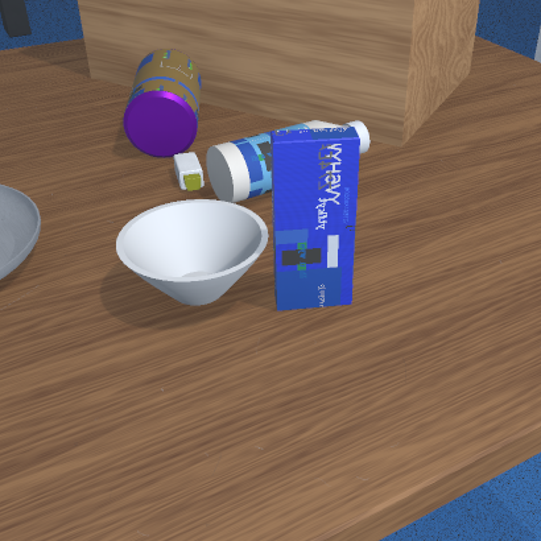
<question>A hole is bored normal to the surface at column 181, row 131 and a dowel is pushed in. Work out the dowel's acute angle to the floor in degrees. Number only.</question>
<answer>0</answer>
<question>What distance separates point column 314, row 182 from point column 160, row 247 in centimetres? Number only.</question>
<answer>13.6</answer>
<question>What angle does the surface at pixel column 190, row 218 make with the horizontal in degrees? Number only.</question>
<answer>56</answer>
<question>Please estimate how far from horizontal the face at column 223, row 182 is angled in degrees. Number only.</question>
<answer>90</answer>
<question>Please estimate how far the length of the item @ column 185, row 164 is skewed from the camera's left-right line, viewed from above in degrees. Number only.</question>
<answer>75</answer>
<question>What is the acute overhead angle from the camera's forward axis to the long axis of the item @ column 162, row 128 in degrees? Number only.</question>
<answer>2</answer>
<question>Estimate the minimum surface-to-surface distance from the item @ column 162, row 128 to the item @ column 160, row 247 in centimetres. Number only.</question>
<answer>15.3</answer>
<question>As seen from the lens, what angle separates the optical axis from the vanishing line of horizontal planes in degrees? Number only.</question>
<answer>36</answer>
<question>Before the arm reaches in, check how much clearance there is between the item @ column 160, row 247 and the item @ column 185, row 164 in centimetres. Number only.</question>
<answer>9.2</answer>
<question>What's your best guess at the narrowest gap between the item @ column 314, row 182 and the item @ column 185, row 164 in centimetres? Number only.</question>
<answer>16.2</answer>
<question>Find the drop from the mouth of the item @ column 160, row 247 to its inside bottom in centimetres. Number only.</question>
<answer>4.0</answer>
